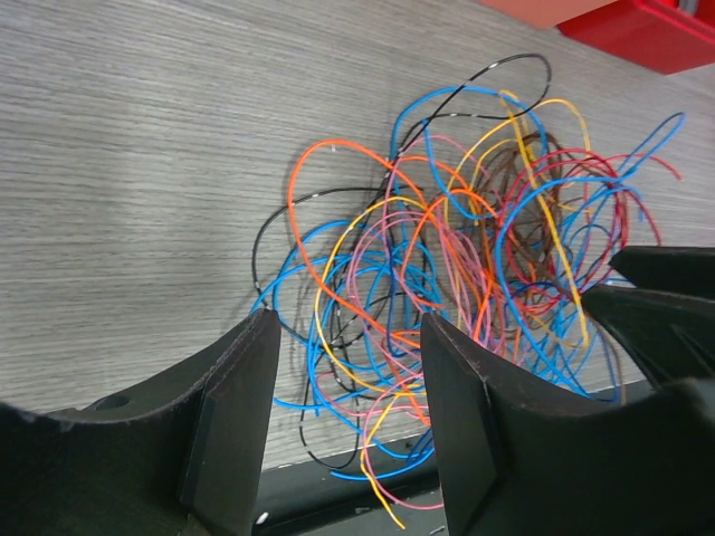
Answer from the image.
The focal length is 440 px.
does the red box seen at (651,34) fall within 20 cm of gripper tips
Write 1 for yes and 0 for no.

0

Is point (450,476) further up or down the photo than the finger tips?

down

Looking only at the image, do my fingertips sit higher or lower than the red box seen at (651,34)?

lower

